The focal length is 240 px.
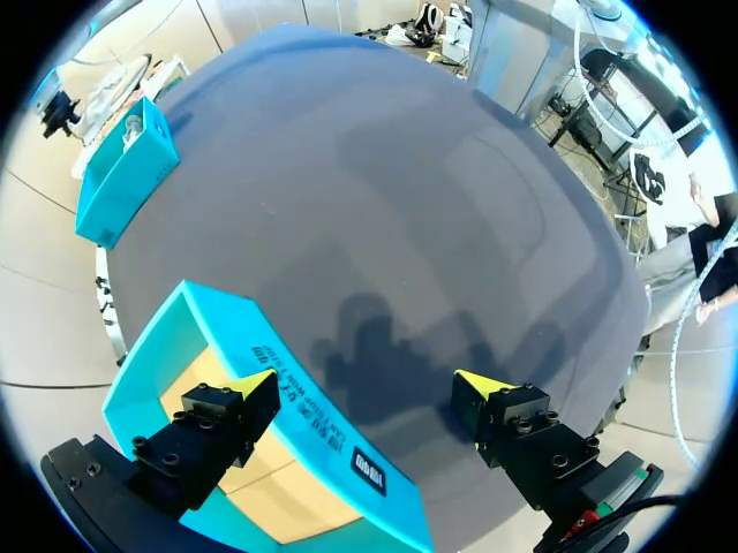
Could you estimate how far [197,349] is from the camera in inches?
11.21

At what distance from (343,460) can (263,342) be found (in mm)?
152

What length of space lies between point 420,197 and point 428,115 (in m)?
0.200

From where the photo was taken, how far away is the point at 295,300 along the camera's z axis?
0.315m

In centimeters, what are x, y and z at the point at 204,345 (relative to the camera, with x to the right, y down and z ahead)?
(-23.6, 9.1, 29.1)

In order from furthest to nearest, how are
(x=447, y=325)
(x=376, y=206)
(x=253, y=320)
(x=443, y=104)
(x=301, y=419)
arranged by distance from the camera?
(x=443, y=104) > (x=376, y=206) > (x=447, y=325) > (x=253, y=320) > (x=301, y=419)

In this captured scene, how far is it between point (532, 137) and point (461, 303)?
413 millimetres

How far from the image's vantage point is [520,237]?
0.321 metres

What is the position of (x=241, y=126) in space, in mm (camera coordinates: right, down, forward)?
(-269, -337, 394)

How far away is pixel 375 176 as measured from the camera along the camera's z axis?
13.71 inches

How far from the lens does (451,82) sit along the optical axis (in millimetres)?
401

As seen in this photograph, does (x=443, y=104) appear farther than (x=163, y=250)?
Yes

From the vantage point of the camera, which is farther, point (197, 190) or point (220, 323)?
point (197, 190)

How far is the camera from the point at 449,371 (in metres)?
0.289

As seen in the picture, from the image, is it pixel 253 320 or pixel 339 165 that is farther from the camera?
pixel 339 165

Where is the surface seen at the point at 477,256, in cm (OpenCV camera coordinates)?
(15.7, -3.7, 31.8)

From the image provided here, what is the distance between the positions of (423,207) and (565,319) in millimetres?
294

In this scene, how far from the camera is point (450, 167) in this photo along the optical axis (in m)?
0.348

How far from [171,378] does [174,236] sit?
0.837ft

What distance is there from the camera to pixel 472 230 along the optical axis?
32.5cm

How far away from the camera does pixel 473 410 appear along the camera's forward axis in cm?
8.7

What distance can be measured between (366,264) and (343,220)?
0.072m

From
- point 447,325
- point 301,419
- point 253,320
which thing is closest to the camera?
point 301,419
